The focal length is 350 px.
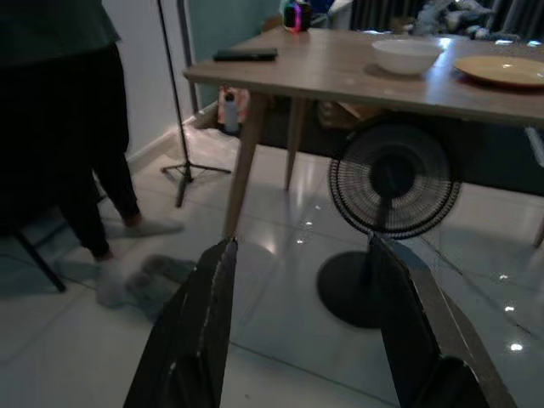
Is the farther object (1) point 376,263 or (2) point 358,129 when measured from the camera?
(2) point 358,129

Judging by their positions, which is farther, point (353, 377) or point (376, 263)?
point (353, 377)

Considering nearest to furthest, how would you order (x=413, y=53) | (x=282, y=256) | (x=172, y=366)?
(x=172, y=366) < (x=413, y=53) < (x=282, y=256)

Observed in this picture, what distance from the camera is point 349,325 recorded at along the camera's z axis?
103.6 centimetres

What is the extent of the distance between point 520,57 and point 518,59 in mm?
137

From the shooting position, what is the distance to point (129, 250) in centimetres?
126.2

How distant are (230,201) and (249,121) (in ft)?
0.885

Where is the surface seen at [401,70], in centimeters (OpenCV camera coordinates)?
(27.0, -28.9, 75.2)

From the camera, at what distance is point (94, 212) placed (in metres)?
1.059

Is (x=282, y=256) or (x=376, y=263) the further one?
(x=282, y=256)

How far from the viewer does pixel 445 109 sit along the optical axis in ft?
1.995

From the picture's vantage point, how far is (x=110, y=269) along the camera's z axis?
1.158 m

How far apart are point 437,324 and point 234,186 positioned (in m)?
0.965

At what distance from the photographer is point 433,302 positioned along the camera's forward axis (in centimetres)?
7.6

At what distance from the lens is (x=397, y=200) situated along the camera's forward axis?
2.870 feet

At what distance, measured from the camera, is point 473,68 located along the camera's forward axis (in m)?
0.770

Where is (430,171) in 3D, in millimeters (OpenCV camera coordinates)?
(370, -79, 838)

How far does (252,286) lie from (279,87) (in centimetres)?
68.0

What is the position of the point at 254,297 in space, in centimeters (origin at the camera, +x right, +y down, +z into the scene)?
(-6.9, 30.0, 111.5)

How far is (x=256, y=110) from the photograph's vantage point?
2.815 ft

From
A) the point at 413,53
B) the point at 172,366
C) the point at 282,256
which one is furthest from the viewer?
the point at 282,256

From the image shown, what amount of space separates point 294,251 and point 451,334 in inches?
48.58

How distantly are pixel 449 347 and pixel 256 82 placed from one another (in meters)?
0.718
